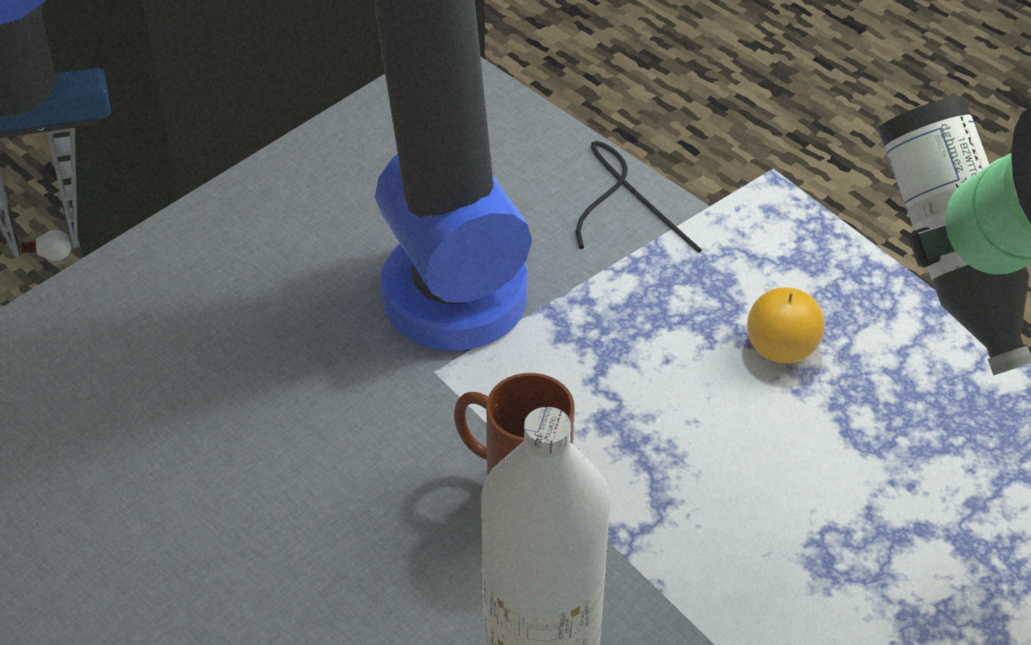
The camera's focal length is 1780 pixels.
(1) Now determine: the spot at (375, 210) or the bottle at (927, 186), which is farther from the camera?
Solution: The spot at (375, 210)
(2) What distance is the spot at (407, 240) from the camera at? A rough figure will do.
Solution: 1.5 m
(3) Can you measure the bottle at (927, 186) to the bulb at (49, 245)? A rough figure will do.
Solution: 0.7 m
